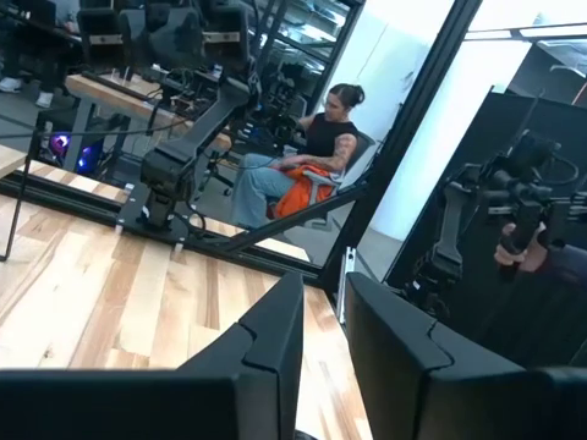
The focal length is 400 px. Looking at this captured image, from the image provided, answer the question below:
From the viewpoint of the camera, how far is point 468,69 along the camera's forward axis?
3.63 metres

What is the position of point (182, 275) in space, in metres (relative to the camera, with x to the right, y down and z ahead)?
(-0.181, 0.091, 0.647)

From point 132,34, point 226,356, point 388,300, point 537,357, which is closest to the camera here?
point 226,356

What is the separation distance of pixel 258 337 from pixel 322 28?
419.0 centimetres

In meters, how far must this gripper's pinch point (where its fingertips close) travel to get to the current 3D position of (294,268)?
0.71

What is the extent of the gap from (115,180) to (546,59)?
348.8 cm

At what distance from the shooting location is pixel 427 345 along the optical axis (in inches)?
2.59

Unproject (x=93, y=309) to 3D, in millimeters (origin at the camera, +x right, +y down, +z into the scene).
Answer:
(-249, 112, 488)

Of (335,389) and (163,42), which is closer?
(163,42)

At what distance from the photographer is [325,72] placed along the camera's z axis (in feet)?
12.73

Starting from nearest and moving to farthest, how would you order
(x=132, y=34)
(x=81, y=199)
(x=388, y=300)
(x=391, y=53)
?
1. (x=388, y=300)
2. (x=132, y=34)
3. (x=81, y=199)
4. (x=391, y=53)

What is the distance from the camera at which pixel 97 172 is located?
2.54 m

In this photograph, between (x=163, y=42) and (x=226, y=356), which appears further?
(x=163, y=42)

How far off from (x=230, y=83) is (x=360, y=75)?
3.39 meters

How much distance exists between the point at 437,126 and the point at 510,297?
194.3 cm

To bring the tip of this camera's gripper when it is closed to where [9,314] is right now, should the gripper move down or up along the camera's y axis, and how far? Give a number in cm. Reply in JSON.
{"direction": "down", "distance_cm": 8.4}

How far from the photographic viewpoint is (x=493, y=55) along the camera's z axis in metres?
3.57

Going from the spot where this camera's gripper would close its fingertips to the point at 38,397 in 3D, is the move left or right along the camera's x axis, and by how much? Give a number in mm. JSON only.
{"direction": "left", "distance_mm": 32}

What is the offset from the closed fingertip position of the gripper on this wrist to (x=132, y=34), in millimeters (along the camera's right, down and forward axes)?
(-184, -222, 320)

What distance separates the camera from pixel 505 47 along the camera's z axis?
3.53 meters

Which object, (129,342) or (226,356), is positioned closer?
(226,356)

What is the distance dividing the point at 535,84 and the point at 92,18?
3752 mm

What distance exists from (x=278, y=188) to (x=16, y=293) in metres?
2.04

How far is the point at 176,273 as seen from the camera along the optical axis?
648 mm

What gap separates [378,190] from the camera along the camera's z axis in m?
0.76

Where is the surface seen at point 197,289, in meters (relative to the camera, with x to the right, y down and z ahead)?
(-0.153, 0.110, 0.630)

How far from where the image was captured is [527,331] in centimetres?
216.9
